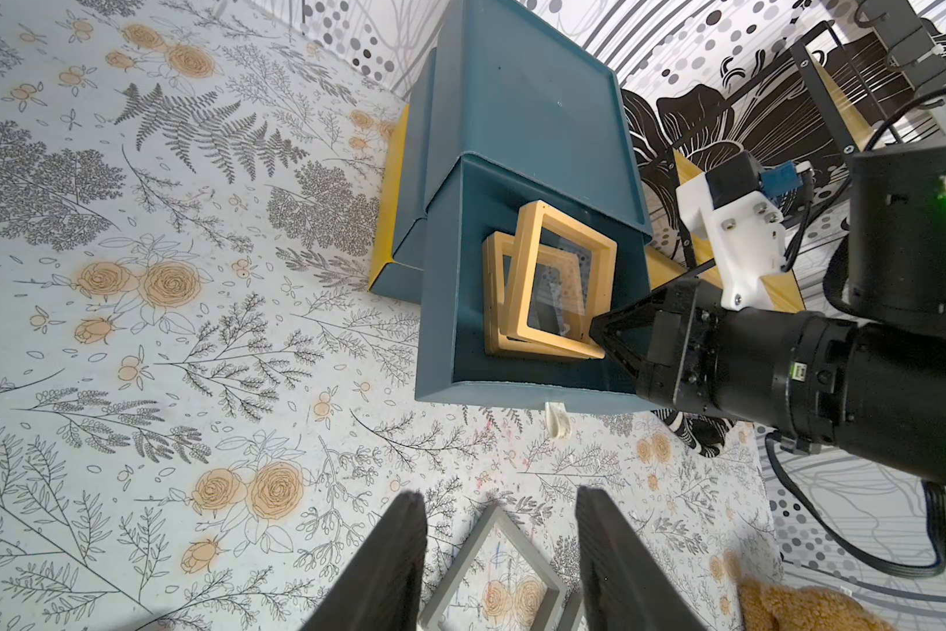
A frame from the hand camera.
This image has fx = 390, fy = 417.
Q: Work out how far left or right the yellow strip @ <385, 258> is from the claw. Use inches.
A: Left: 4.1 inches.
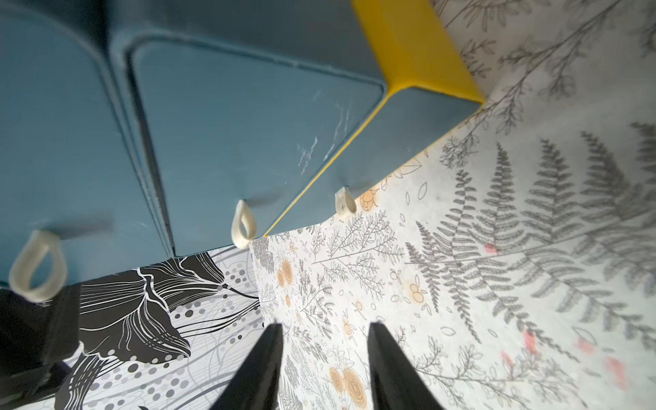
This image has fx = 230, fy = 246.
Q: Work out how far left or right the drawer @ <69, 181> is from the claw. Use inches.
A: Left: 2.9 inches.
